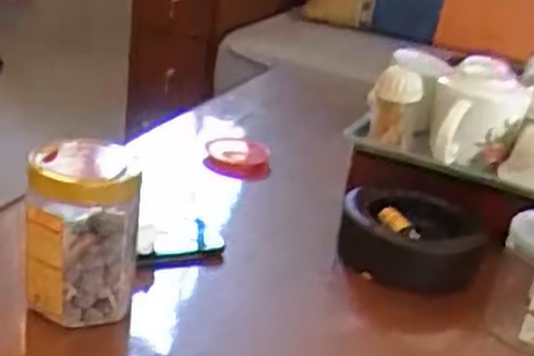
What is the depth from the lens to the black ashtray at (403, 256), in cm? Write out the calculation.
Edge pixels: (337, 240), (486, 240)
True size across the view ≈ 14.7 cm
Apparent size = 486 − 337 = 149 px
Focal length ≈ 820 px
Depth = focal length × true size ÷ apparent size = 820 × 14.7 ÷ 149 = 80.9 cm
